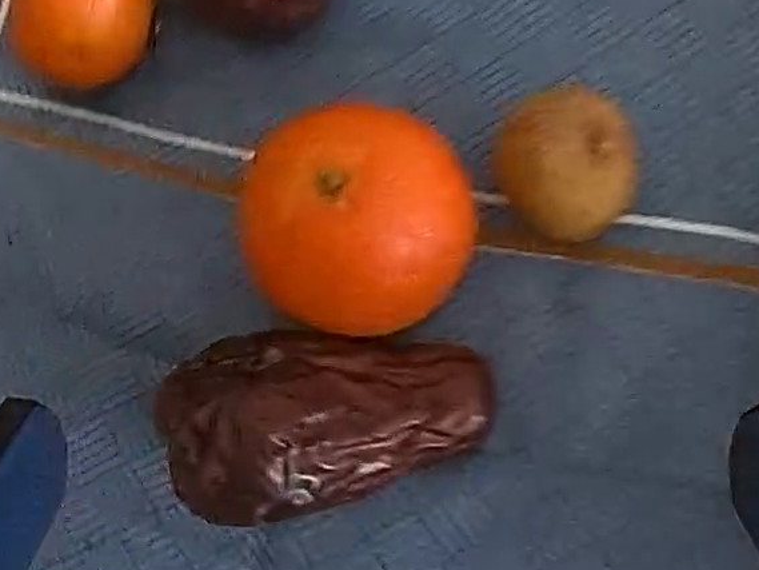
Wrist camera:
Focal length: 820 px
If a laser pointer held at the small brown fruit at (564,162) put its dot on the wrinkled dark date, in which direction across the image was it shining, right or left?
left
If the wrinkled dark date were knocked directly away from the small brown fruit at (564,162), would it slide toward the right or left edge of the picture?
left
